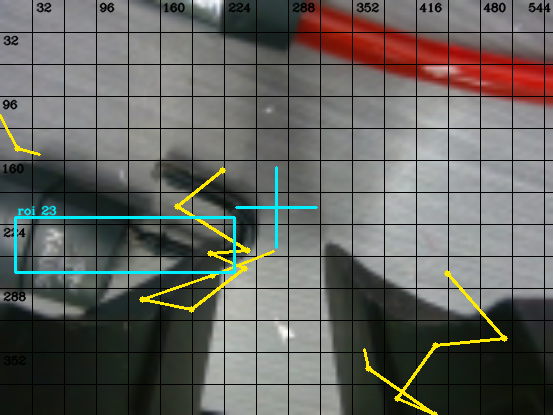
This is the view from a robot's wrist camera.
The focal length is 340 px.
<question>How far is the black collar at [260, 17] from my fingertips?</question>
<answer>9.0 centimetres.</answer>
